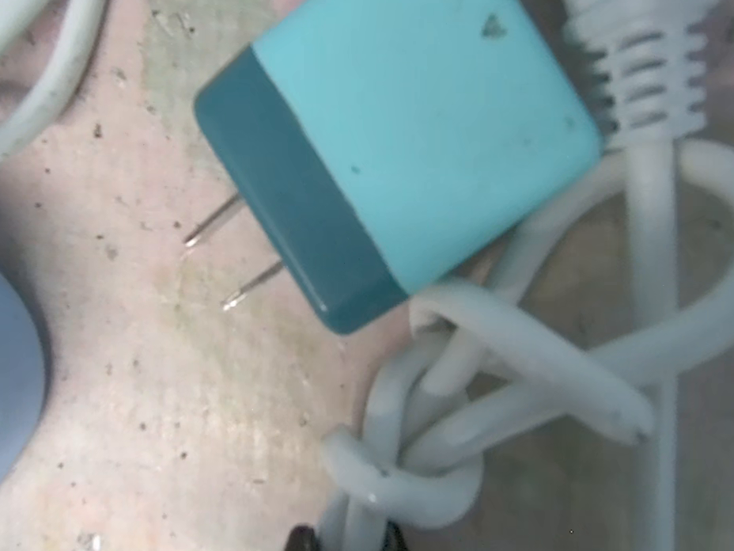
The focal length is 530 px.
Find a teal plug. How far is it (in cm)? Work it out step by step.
Location: (397, 120)
Opposite edges: (258, 220), (531, 21)
Size in pixels = √((531 − 258)² + (220 − 21)²) = 338 px
Actual size ≈ 4.4 cm
Depth = focal length × actual size / size in pixels = 530 × 4.4 / 338 = 6.9 cm
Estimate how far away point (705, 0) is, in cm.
7.4
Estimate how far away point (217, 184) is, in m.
0.106
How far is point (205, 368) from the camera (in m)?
0.111
